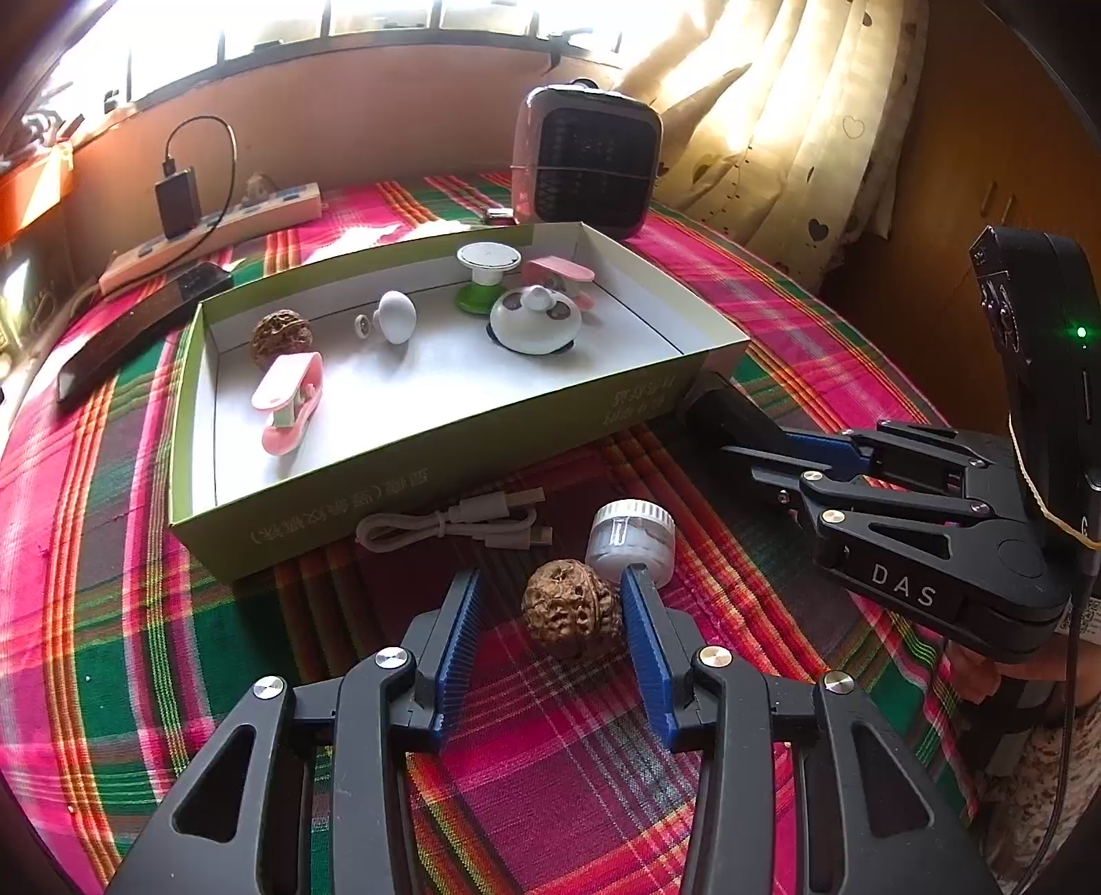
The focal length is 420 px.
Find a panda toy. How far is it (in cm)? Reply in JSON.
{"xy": [533, 323], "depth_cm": 19.5}
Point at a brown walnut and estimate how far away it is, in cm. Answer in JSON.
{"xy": [570, 608], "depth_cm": 10.5}
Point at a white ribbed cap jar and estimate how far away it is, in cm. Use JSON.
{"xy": [630, 541], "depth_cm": 11.8}
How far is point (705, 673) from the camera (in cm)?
7.2
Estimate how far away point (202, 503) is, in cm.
10.8
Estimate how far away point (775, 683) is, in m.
0.070
